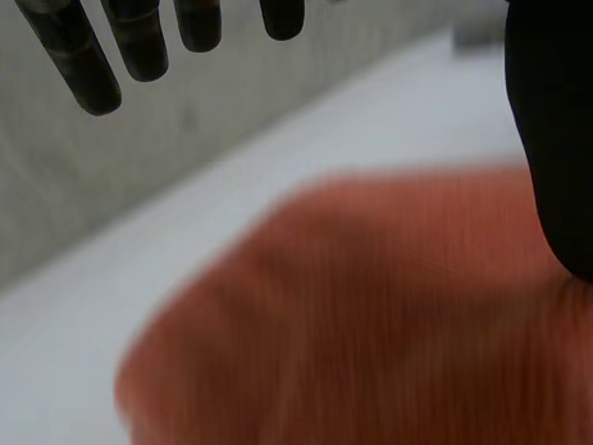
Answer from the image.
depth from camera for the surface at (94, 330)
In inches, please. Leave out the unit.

15.5

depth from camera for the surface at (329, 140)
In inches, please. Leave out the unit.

22.2

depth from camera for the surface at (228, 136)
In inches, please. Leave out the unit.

28.1

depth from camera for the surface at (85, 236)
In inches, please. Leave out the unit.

24.5

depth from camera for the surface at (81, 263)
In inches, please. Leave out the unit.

22.0

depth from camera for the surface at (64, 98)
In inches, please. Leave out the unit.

23.3

